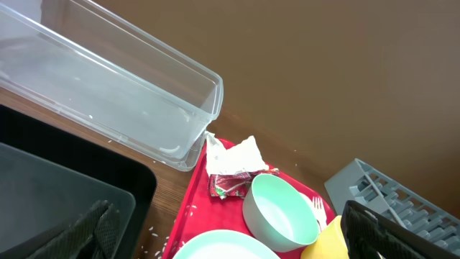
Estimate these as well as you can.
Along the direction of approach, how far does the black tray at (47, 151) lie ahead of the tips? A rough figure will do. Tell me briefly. Around 0.14 meters forward.
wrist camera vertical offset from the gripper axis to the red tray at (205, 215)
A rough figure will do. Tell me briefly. That's 0.17 meters down, gripper frame.
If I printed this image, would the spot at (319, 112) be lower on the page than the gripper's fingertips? No.
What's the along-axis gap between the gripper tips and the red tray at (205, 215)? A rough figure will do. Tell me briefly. Looks like 0.16 meters.
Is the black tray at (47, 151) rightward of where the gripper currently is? No
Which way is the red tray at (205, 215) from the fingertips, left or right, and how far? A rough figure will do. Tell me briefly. 0.03 meters to the left or so.
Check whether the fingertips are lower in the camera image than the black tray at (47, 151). Yes.
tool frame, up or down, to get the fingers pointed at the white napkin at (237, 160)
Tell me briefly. The gripper should go down.
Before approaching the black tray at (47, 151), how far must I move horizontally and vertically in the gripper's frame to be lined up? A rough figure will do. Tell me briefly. Go 0.20 meters to the left and 0.06 meters down.
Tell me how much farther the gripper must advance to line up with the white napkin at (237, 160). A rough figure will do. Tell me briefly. Roughly 0.27 meters ahead of the tips.
